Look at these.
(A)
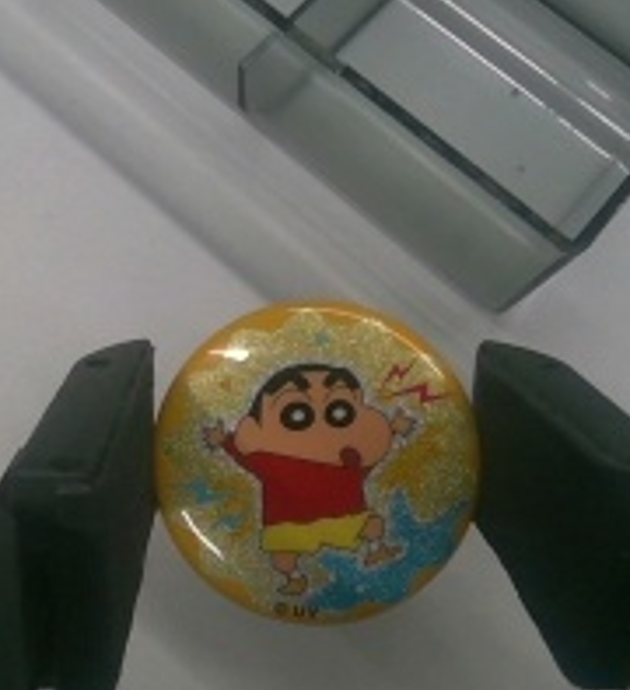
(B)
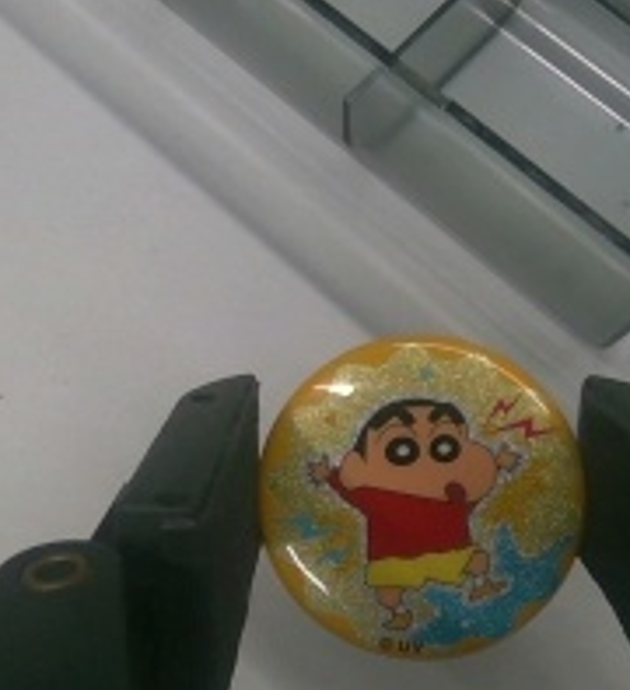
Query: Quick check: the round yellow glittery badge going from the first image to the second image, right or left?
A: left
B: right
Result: B
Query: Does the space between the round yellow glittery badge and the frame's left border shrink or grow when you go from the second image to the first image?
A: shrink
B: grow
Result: A
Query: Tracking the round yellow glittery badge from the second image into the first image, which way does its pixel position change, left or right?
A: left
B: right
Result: A
